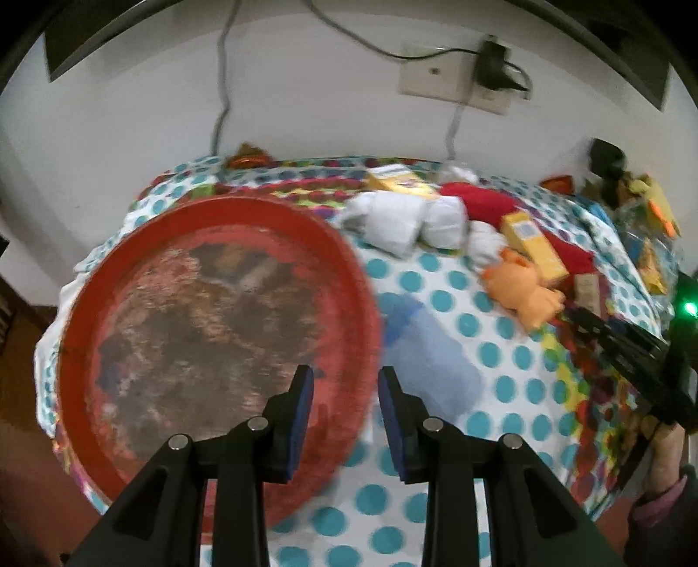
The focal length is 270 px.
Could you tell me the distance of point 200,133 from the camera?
324mm

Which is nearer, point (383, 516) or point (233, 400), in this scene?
point (383, 516)

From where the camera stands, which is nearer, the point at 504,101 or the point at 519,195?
the point at 504,101

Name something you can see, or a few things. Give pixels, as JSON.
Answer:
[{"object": "red tray", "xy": [79, 305]}]

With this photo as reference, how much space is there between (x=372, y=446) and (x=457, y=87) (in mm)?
437

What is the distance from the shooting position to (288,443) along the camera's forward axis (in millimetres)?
67

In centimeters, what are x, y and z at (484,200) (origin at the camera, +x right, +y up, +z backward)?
(16.0, 11.4, -26.0)

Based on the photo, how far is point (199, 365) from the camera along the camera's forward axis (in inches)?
7.87

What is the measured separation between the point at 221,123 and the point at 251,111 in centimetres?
5.3

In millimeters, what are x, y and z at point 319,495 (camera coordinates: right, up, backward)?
(-18, -136, -150)

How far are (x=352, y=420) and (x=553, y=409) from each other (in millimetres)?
192

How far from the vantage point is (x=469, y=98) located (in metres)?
0.274

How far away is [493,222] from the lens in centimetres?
26.1

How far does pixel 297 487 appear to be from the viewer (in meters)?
0.125

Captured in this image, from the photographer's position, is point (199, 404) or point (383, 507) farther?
point (199, 404)

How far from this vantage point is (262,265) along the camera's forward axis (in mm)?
258

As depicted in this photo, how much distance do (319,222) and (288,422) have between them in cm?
19.7

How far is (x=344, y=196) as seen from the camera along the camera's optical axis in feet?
1.054
